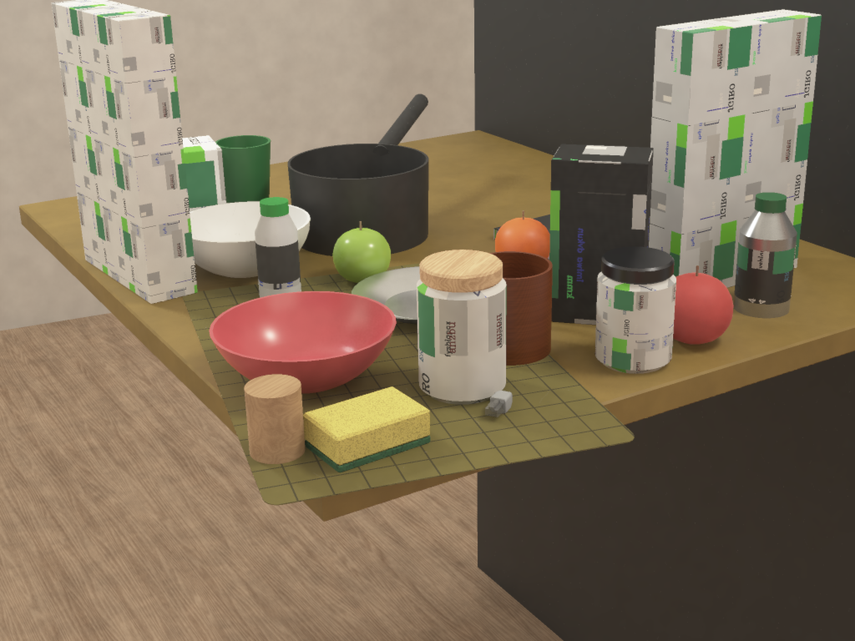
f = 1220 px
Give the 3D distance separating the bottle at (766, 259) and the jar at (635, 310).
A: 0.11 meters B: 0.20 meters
B
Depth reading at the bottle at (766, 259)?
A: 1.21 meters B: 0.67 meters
A
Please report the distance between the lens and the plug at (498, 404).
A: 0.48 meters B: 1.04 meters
B
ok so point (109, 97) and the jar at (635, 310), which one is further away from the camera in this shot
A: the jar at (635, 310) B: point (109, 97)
B
